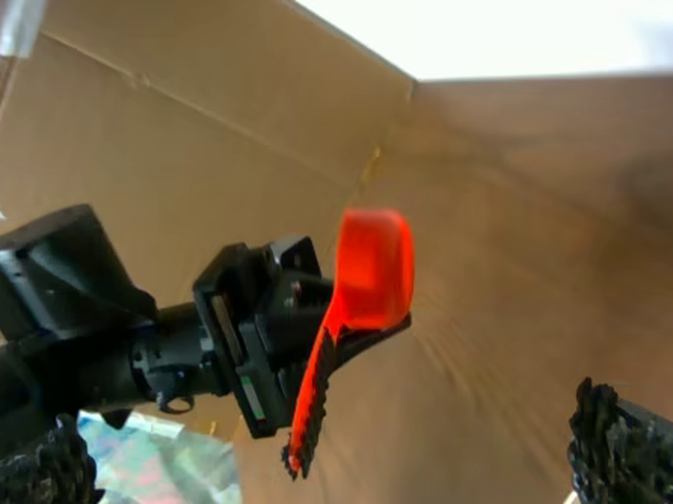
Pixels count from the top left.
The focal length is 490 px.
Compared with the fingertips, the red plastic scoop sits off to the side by 0.027 m to the right.
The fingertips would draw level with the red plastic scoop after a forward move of 0.143 m.
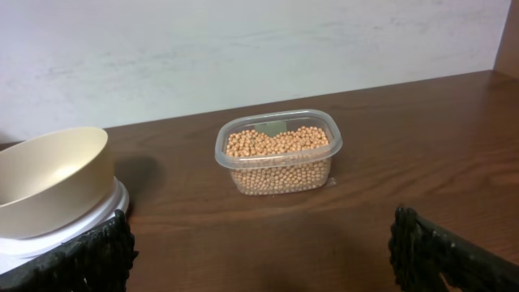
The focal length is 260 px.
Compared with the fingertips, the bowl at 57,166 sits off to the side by 0.291 m to the left.
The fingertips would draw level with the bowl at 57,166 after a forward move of 0.256 m.
